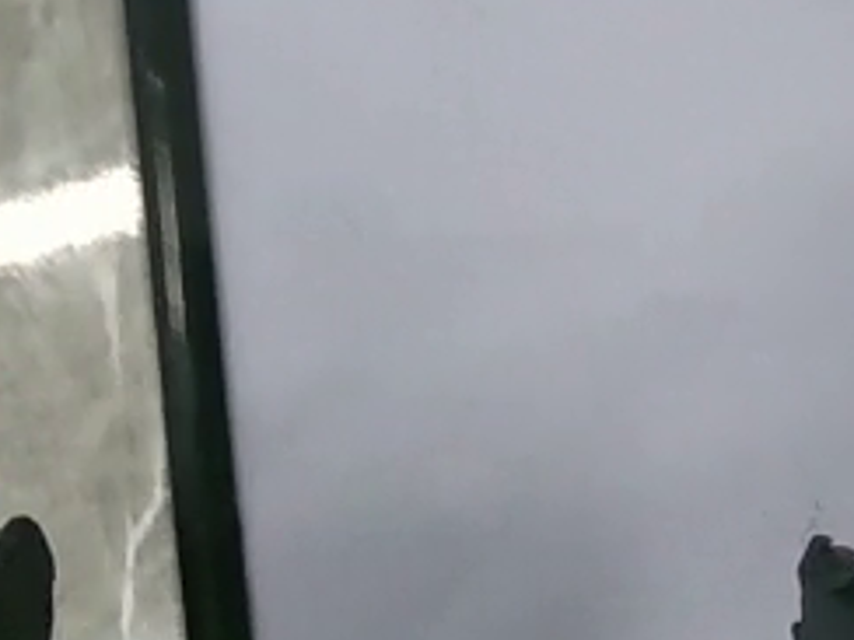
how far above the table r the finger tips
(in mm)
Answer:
To bring its tips level with the table, the hand must descend 225 mm.
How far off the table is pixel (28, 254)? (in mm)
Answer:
Measured up from the table, pixel (28, 254) is at 0 mm.
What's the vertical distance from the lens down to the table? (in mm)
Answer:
The lens's height over the table is 369 mm.
